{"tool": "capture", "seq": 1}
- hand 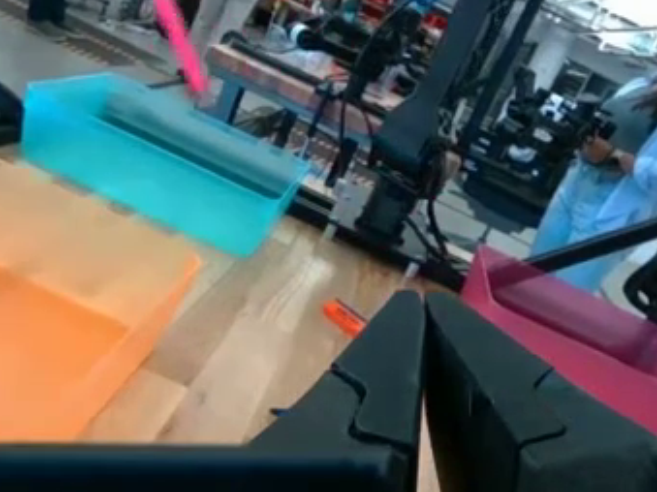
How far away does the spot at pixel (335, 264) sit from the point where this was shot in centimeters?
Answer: 69.3
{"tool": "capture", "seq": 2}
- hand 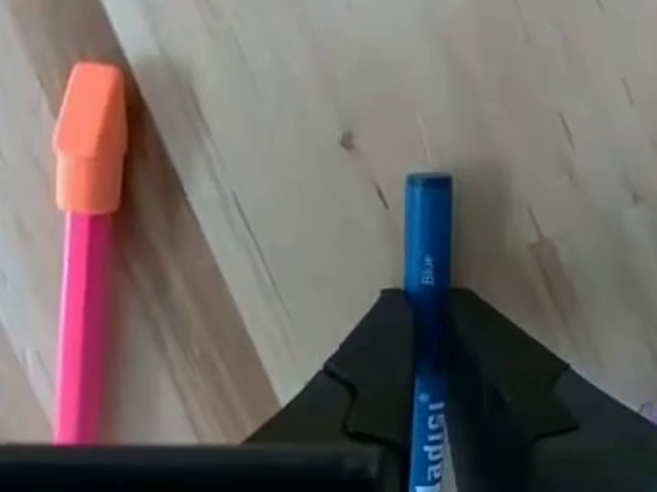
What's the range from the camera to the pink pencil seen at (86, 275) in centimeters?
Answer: 11.5
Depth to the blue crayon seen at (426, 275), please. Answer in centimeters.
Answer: 10.4
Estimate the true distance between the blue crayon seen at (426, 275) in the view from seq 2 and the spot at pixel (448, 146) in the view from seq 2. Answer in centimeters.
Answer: 2.3
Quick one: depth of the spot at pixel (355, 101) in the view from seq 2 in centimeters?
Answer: 10.9
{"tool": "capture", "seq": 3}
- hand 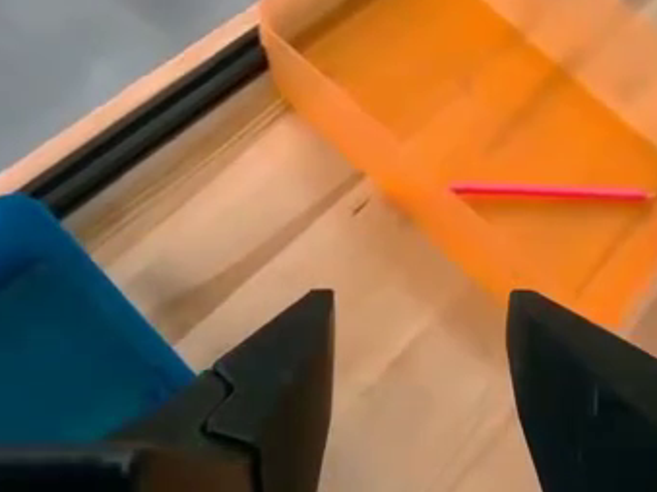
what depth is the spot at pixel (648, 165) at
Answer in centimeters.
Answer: 41.4
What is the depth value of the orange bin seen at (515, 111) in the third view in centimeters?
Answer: 41.9
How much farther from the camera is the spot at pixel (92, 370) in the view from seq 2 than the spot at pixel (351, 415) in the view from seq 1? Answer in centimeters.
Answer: 5.6
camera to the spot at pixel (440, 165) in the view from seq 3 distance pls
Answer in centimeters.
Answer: 39.9
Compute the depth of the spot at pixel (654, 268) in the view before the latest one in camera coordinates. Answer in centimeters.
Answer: 10.6
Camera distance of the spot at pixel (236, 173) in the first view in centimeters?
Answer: 77.0
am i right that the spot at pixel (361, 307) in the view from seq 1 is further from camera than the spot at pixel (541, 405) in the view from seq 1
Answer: Yes
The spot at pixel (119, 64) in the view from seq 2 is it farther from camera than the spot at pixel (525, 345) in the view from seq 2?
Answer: Yes
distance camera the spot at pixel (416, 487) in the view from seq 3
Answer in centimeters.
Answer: 33.1
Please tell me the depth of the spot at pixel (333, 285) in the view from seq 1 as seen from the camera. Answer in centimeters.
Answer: 64.3
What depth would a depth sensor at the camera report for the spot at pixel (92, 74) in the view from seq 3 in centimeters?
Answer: 141.7
